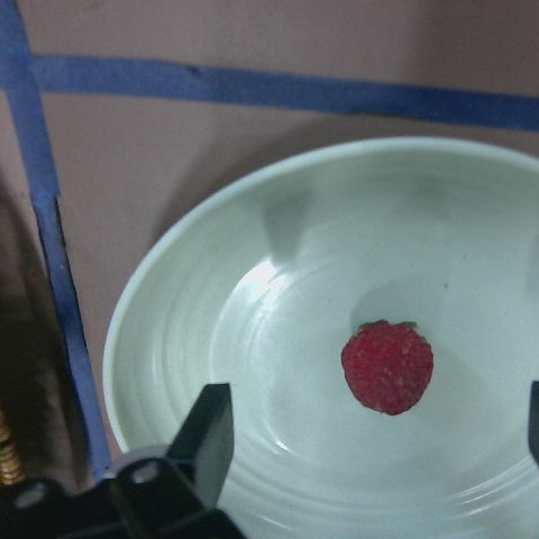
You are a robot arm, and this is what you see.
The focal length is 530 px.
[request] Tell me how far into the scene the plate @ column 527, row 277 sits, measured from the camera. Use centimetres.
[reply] ~17.5 centimetres
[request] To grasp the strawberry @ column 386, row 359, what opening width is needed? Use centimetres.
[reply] ~3.0 centimetres
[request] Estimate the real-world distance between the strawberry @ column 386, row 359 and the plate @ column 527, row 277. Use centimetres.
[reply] ~5.4 centimetres
